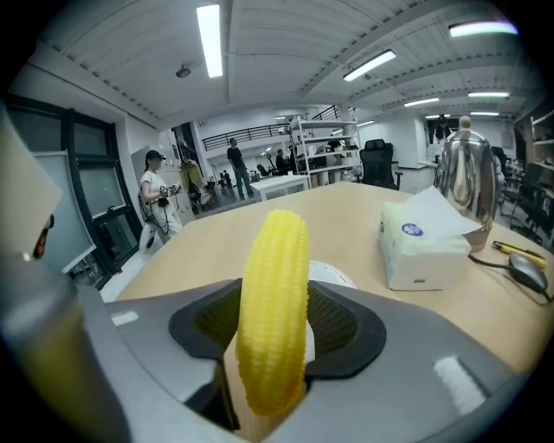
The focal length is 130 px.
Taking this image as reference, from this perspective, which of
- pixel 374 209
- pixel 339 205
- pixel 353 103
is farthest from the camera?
pixel 353 103

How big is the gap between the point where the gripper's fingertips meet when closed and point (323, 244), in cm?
18.2

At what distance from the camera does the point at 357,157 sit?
3.41m

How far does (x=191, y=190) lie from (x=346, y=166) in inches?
165.32

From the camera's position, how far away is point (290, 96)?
271.0cm

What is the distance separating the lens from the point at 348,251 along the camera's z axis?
0.22 meters

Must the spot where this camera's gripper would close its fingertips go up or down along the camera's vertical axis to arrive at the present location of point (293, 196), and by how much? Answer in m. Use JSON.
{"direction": "up", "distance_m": 0.149}

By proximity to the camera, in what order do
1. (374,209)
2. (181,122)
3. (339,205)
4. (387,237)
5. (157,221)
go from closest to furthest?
1. (387,237)
2. (374,209)
3. (339,205)
4. (157,221)
5. (181,122)

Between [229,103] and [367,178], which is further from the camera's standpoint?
[229,103]

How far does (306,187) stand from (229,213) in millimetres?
995

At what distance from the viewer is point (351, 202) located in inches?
16.97

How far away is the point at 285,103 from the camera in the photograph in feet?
9.53

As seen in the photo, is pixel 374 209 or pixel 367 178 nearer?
pixel 374 209

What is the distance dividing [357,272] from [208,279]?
27.0cm

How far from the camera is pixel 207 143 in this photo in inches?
209.24

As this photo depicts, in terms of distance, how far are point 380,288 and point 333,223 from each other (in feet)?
0.69

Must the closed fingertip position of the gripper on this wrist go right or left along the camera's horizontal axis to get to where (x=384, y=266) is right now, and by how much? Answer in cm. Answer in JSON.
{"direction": "right", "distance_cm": 17.2}

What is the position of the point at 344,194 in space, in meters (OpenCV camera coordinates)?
(0.289, -0.093, 0.534)

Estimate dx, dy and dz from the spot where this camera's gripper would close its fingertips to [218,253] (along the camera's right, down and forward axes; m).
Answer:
(-0.148, 0.045, 0.207)

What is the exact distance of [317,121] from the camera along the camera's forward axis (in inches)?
104.26

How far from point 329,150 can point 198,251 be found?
3.66 meters

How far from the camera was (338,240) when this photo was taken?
0.837ft

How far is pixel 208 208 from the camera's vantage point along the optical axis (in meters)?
3.43

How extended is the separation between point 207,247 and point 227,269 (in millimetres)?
149

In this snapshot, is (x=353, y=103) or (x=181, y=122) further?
(x=353, y=103)

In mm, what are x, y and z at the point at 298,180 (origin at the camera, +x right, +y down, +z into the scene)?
(209, -370, 1343)

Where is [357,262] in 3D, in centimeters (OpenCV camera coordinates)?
(12.8, 7.7, 18.7)
